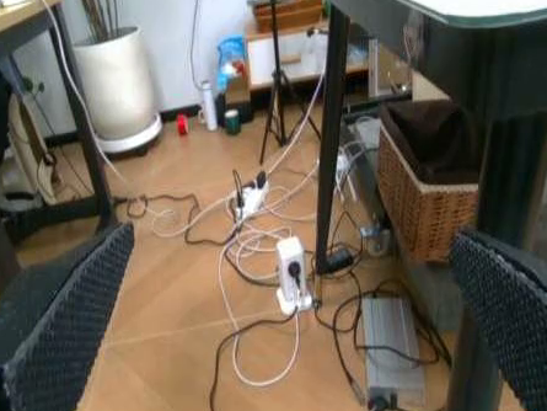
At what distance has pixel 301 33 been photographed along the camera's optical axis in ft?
7.23

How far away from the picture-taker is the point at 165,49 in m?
2.47

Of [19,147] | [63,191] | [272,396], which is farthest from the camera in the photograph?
[63,191]

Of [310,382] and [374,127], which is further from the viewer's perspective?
[374,127]

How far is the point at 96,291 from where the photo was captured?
0.11m

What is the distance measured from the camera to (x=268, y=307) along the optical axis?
125.1 cm

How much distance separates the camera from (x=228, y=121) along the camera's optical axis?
2.29 m

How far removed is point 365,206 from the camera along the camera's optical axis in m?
1.56

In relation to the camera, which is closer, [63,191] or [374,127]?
[374,127]

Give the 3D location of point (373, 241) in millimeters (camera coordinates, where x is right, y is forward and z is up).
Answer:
(336, 1343, -92)

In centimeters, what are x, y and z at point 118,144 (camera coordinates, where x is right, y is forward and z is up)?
(-85.2, 217.7, 25.2)

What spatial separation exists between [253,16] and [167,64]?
57.8 centimetres

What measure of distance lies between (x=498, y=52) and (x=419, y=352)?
91.4cm

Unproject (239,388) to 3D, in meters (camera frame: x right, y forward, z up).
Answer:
(-0.090, 1.040, -0.365)

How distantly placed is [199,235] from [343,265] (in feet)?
1.96

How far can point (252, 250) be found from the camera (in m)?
1.48

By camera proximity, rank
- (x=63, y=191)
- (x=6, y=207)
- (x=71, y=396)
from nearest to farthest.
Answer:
(x=71, y=396)
(x=6, y=207)
(x=63, y=191)

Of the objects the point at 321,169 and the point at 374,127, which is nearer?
the point at 321,169

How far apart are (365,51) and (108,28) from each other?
4.756 feet

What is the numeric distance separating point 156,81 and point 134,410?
6.002 ft

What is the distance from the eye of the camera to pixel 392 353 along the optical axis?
100.5cm

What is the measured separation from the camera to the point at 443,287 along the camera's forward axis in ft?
3.48

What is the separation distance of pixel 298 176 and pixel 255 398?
0.98 metres
